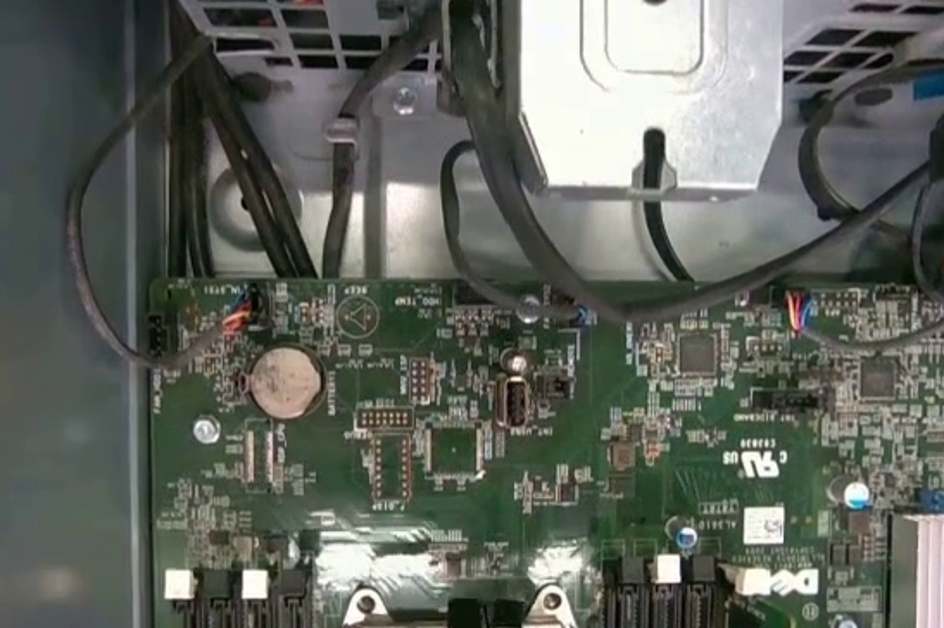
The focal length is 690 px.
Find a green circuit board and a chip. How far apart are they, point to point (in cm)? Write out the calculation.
Green circuit board: pixel (477, 449), depth ≈ 20.4 cm
Chip: pixel (696, 347), depth ≈ 20.7 cm
Gap in the image plane ≈ 7.3 cm
Depth gap = 20.7 - 20.4 = 0.3 cm
Distance = sqrt(gap in the image plane^2 + depth gap^2) = sqrt(7.3^2 + 0.3^2) = 7.3 cm
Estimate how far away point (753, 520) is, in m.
0.21
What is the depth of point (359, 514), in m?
0.20
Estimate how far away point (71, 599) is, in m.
0.16
